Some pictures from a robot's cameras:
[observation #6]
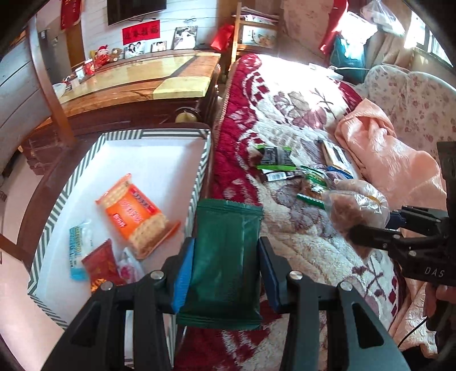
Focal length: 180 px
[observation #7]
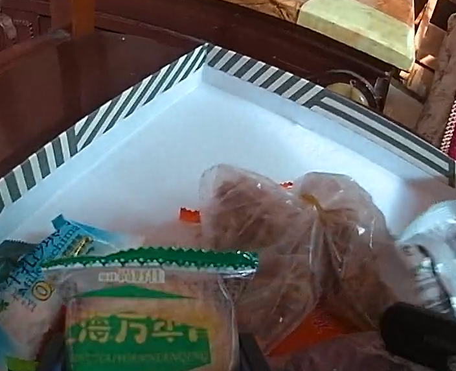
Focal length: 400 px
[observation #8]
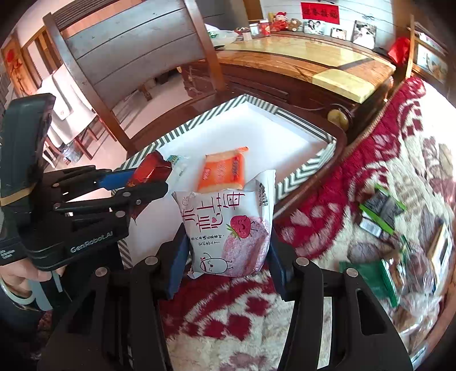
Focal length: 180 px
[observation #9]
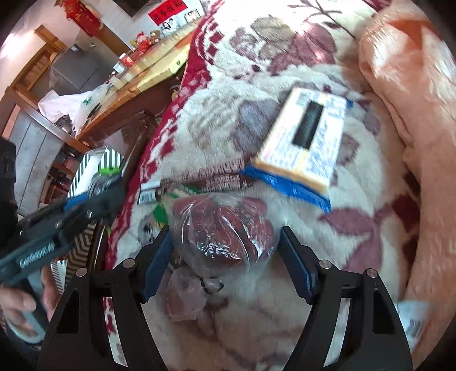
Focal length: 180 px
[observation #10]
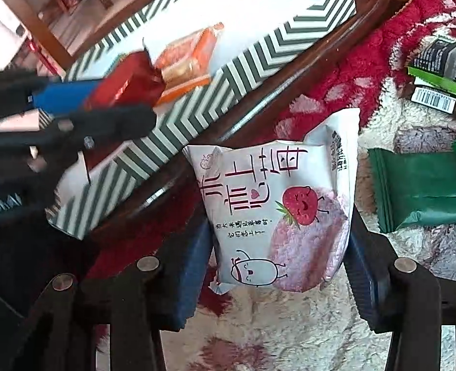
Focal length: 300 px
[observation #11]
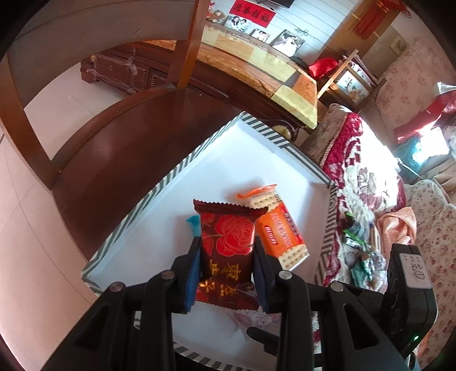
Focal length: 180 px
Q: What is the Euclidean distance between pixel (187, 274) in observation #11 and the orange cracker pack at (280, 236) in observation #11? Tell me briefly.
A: Around 15.2cm, point to point.
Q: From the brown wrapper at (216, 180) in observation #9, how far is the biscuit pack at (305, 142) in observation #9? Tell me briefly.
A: It's about 7.7cm.
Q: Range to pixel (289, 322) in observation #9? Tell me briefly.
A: It's 8.6cm away.
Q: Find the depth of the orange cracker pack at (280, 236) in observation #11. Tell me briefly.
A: Looks like 20.3cm.
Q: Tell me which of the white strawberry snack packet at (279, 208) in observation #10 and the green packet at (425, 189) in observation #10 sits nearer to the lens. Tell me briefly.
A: That would be the white strawberry snack packet.
